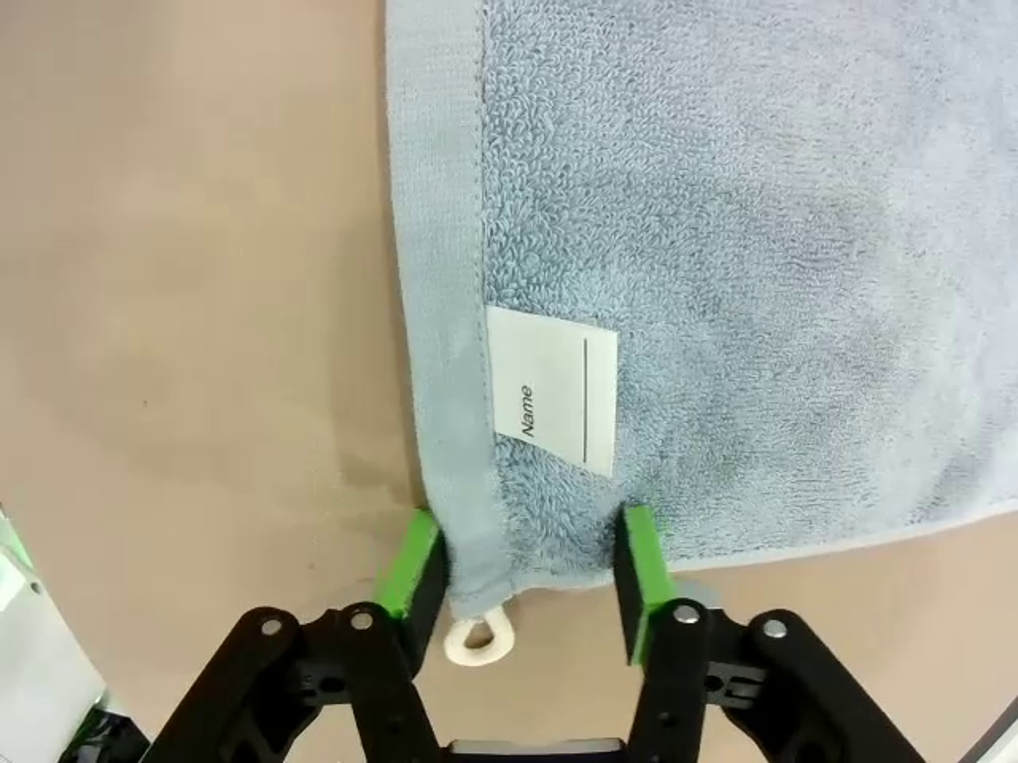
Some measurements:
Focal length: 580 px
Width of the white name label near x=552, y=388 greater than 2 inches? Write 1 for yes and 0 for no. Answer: 0
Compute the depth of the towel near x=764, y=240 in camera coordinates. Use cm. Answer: Approximately 12 centimetres.
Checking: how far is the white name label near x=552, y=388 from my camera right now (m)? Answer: Approximately 0.13 metres.
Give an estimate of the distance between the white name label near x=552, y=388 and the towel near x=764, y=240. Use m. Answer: Approximately 0.06 metres.
